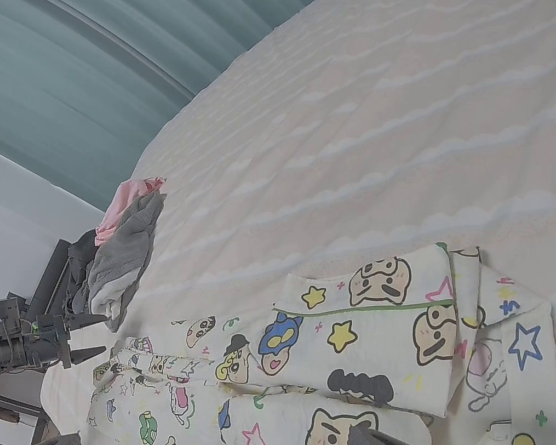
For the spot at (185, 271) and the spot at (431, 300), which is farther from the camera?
the spot at (185, 271)
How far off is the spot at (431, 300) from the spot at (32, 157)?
283.6 cm
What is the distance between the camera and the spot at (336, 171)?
34.4 cm
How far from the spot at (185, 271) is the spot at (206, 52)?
136.7 cm
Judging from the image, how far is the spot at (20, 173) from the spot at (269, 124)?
269.5 cm
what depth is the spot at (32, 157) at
189.4 cm
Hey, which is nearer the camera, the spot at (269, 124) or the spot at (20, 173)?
the spot at (269, 124)
